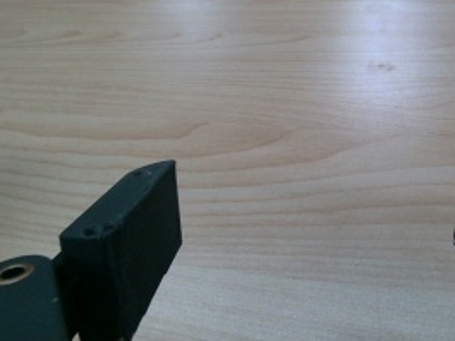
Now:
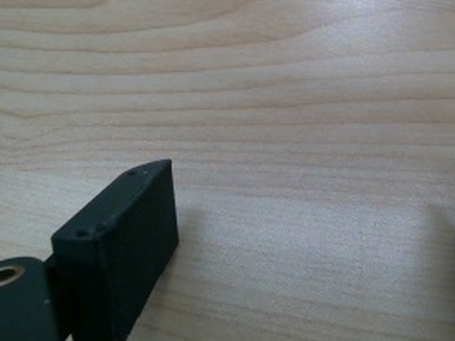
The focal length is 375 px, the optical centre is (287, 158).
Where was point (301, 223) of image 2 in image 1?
[334, 299]
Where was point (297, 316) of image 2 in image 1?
out of view
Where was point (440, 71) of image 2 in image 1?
[435, 182]
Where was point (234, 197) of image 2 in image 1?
[285, 280]
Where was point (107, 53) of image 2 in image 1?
[191, 172]
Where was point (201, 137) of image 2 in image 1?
[260, 235]
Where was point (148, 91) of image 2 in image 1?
[221, 200]
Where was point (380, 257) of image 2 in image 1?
[393, 326]
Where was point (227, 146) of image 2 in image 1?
[279, 241]
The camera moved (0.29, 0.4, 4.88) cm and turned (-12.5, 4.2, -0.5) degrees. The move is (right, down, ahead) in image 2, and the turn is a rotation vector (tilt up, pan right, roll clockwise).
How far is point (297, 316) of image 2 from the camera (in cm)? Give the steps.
Same point in image 1: out of view, so can't triangulate
Depth by eye ≈ 9.4 cm
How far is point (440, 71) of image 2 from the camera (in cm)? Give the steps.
Same point in image 1: (435, 182)
Lens distortion: small
With the camera's turn undone = (435, 182) rotated by (12.5, -4.2, 0.5) degrees = (405, 101)
Shift in x = 405 - 440 = -35 px
Pixels from centre = 405 - 287 = 118 px
Depth = (focal length * move right - pixels from centre * move ahead) / shift = (375 * 0.29 - 118 * 4.88) / (-35) = (108.75 - 575.84) / (-35) = -467.09 / (-35) = 13.3 cm
